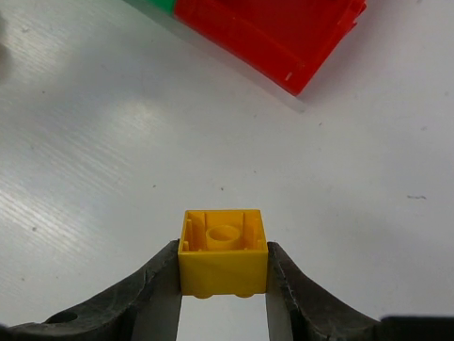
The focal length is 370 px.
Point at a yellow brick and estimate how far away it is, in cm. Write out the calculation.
Pixel: (223, 251)
Endpoints: (178, 254), (268, 252)
Span in the image = sqrt((268 - 178)^2 + (254 - 252)^2) = 90 px
True span ≈ 3.2 cm
Distance = focal length * true span / span in the image = 370 * 3.2 / 90 = 13.2 cm
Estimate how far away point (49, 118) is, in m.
0.311
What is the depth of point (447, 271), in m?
0.346
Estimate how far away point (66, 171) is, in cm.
31.3
